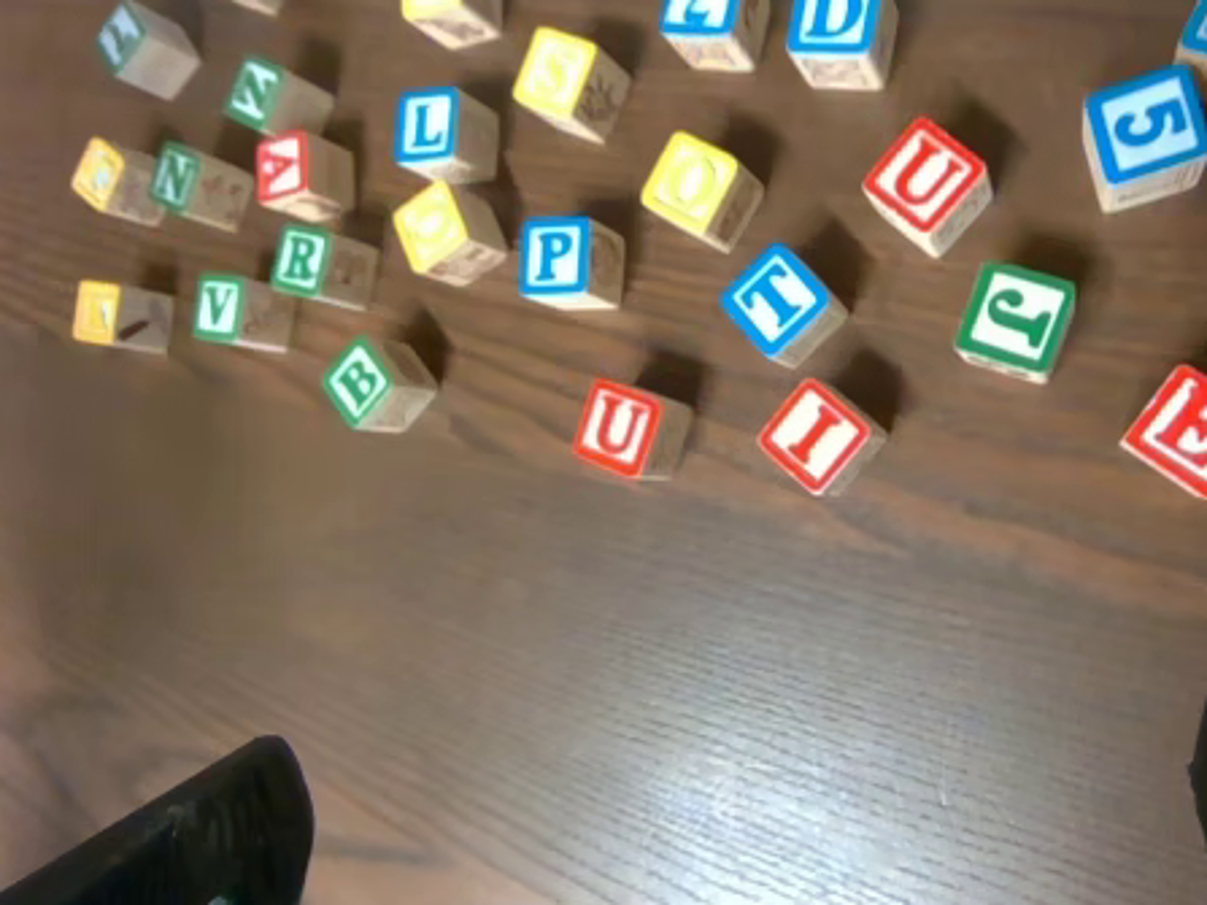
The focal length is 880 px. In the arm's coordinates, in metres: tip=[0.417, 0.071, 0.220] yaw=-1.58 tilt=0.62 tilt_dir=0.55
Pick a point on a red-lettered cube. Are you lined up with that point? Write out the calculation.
Red-lettered cube: at (1200, 428)
Going straight down, the gripper lands at: (951, 612)
Gap right in the picture ~ 0.075 m
Gap up in the picture ~ 0.060 m
Picture right, in the arm's axes = (cos(yaw), sin(yaw)) = (cos(-1.58), sin(-1.58)) = (-0.009, -1.000)
Picture up, in the arm's axes = (-sin(yaw), cos(yaw)) = (1.000, -0.009)
Move = gap right * picture right + gap up * picture up = 0.075 * (-0.009, -1.000) + 0.060 * (1.000, -0.009) = (0.059, -0.076) m
Target = tip + move = (0.417, 0.071) + (0.059, -0.076) = (0.476, -0.005) m
Length of the move = sqrt(0.059**2 + (-0.076)**2) = 0.096 m
Lined up (within 0.02 m)? 0.096 >= 0.02, so no
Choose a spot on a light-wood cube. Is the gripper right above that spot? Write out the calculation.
Light-wood cube: at (571, 87)
Going straight down, the gripper lands at: (951, 612)
Gap right in the picture ~ -0.138 m
Gap up in the picture ~ 0.200 m
Picture right, in the arm's axes = (cos(yaw), sin(yaw)) = (cos(-1.58), sin(-1.58)) = (-0.009, -1.000)
Picture up, in the arm's axes = (-sin(yaw), cos(yaw)) = (1.000, -0.009)
Move = gap right * picture right + gap up * picture up = -0.138 * (-0.009, -1.000) + 0.200 * (1.000, -0.009) = (0.201, 0.136) m
Target = tip + move = (0.417, 0.071) + (0.201, 0.136) = (0.618, 0.207) m
Length of the move = sqrt(0.201**2 + 0.136**2) = 0.243 m
Lined up (within 0.02 m)? 0.243 >= 0.02, so no
